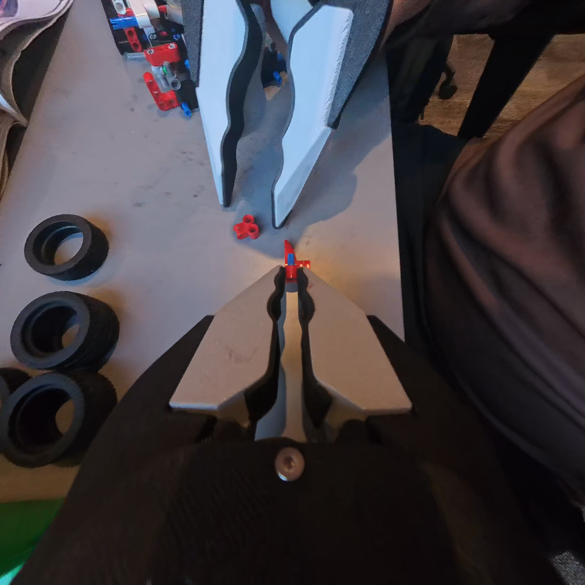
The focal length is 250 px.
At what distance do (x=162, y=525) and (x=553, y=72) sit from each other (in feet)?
6.321

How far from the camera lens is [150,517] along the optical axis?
4.3 cm

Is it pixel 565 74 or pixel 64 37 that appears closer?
pixel 64 37

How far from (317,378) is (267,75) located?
246 millimetres

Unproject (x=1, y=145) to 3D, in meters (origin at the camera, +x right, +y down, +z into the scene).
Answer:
(-0.216, -0.109, 0.182)

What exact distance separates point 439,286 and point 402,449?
201 mm

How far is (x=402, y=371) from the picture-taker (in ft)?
0.241

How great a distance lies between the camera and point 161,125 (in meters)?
0.199

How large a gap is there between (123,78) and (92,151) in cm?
7.9

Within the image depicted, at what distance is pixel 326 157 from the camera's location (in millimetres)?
189

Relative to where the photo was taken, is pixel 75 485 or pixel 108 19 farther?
pixel 108 19

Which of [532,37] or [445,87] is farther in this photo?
[445,87]

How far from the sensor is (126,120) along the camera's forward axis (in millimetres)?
200

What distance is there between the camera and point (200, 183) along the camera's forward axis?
183 millimetres

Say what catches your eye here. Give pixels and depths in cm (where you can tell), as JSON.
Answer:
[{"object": "grey table", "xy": [142, 177], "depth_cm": 18.5}, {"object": "blue pin", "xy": [292, 262]}]

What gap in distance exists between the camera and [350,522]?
0.043 metres

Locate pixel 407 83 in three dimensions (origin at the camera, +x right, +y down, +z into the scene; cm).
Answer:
(32.2, -58.8, 68.9)

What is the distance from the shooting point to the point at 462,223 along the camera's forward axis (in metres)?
0.197
